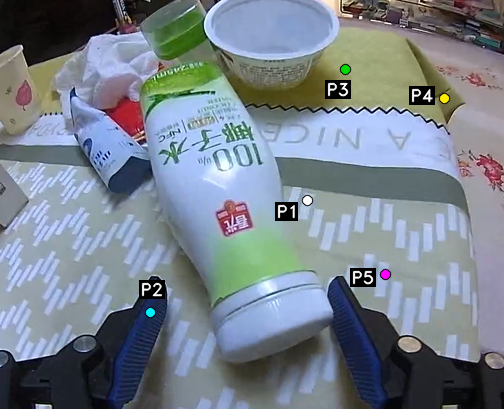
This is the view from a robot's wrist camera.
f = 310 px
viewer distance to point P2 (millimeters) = 97
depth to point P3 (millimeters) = 223
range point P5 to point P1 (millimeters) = 55
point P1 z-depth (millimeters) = 158
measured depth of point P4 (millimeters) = 282
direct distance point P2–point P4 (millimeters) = 343
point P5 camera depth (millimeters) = 126
